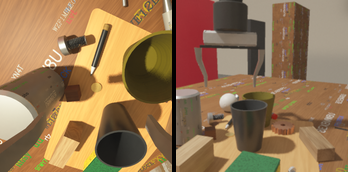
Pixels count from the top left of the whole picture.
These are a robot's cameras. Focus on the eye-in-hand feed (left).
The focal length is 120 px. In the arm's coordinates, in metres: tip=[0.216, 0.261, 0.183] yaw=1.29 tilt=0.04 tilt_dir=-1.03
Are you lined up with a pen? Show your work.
Pen: at (100, 47)
Spot straight below the gripper: (99, 81)
Offset right in the picture ~ 0.000 m
Offset up in the picture ~ 0.066 m
Picture right, in the arm's axes = (cos(yaw), sin(yaw)) = (cos(1.29), sin(1.29)) = (0.277, 0.961)
Picture up, in the arm's axes = (-sin(yaw), cos(yaw)) = (-0.961, 0.277)
Move = offset right * picture right + offset up * picture up = 0.000 * (0.277, 0.961) + 0.066 * (-0.961, 0.277) = (-0.063, 0.018) m
Target = tip + move = (0.216, 0.261) + (-0.063, 0.018) = (0.153, 0.279) m
Distance to move = sqrt((-0.063)**2 + 0.018**2) = 0.066 m
Lined up (within 0.02 m)? 0.066 >= 0.02, so no
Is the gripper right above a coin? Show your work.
Coin: at (96, 87)
Spot straight below the gripper: (99, 81)
Offset right in the picture ~ -0.006 m
Offset up in the picture ~ -0.011 m
Picture right, in the arm's axes = (cos(yaw), sin(yaw)) = (cos(1.29), sin(1.29)) = (0.277, 0.961)
Picture up, in the arm's axes = (-sin(yaw), cos(yaw)) = (-0.961, 0.277)
Move = offset right * picture right + offset up * picture up = -0.006 * (0.277, 0.961) + (-0.011) * (-0.961, 0.277) = (0.009, -0.009) m
Target = tip + move = (0.216, 0.261) + (0.009, -0.009) = (0.225, 0.252) m
Distance to move = sqrt(0.009**2 + (-0.009)**2) = 0.013 m
Lined up (within 0.02 m)? 0.013 < 0.02, so yes
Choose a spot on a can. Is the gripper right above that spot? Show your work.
Can: at (21, 101)
Spot straight below the gripper: (99, 81)
Offset right in the picture ~ -0.082 m
Offset up in the picture ~ 0.014 m, after correcting for the viewing angle (in raw pixels, the point is below the landing spot)
Picture right, in the arm's axes = (cos(yaw), sin(yaw)) = (cos(1.29), sin(1.29)) = (0.277, 0.961)
Picture up, in the arm's axes = (-sin(yaw), cos(yaw)) = (-0.961, 0.277)
Move = offset right * picture right + offset up * picture up = -0.082 * (0.277, 0.961) + 0.014 * (-0.961, 0.277) = (-0.036, -0.075) m
Target = tip + move = (0.216, 0.261) + (-0.036, -0.075) = (0.180, 0.186) m
Distance to move = sqrt((-0.036)**2 + (-0.075)**2) = 0.083 m
Lined up (within 0.02 m)? 0.083 >= 0.02, so no
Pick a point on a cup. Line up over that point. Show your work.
Cup: at (160, 66)
Spot straight below the gripper: (99, 81)
Offset right in the picture ~ 0.102 m
Offset up in the picture ~ 0.038 m
Picture right, in the arm's axes = (cos(yaw), sin(yaw)) = (cos(1.29), sin(1.29)) = (0.277, 0.961)
Picture up, in the arm's axes = (-sin(yaw), cos(yaw)) = (-0.961, 0.277)
Move = offset right * picture right + offset up * picture up = 0.102 * (0.277, 0.961) + 0.038 * (-0.961, 0.277) = (-0.008, 0.109) m
Target = tip + move = (0.216, 0.261) + (-0.008, 0.109) = (0.208, 0.370) m
Distance to move = sqrt((-0.008)**2 + 0.109**2) = 0.109 m
Lined up already (within 0.02 m)? 0.109 >= 0.02, so no
